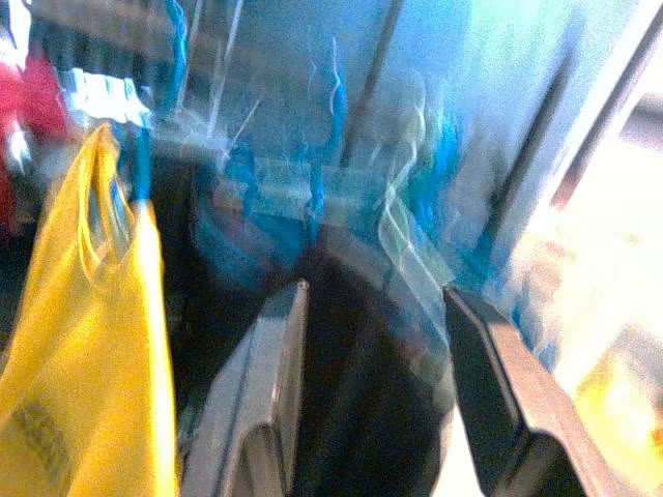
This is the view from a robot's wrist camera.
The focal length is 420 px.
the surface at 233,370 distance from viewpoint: 3 inches
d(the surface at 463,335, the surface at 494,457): 1 inch
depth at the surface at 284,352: 3 inches
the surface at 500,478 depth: 3 inches
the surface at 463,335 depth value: 4 inches
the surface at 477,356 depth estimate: 3 inches
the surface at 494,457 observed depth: 3 inches
